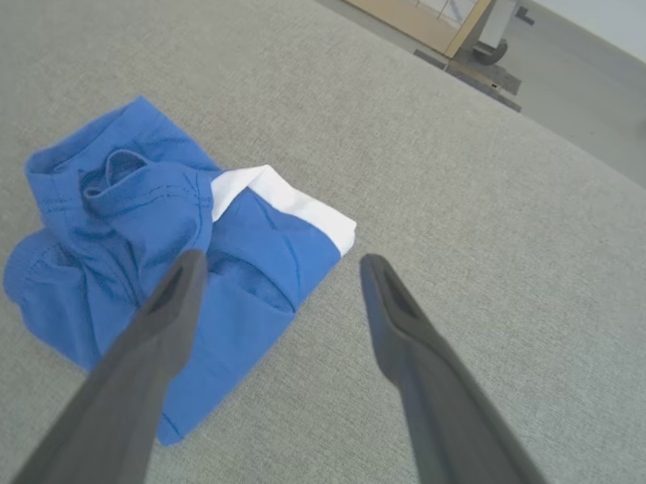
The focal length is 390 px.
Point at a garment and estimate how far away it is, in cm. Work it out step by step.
Pixel: (139, 201)
Edges: (43, 150), (271, 344)
Span in the image = √((271 - 43)² + (344 - 150)²) = 299 px
Physical span ≈ 15.5 cm
Distance = focal length · physical span / span in the image = 390 · 15.5 / 299 = 20.2 cm
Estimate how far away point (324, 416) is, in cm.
23.2
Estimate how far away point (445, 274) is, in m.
0.270
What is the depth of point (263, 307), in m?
0.204
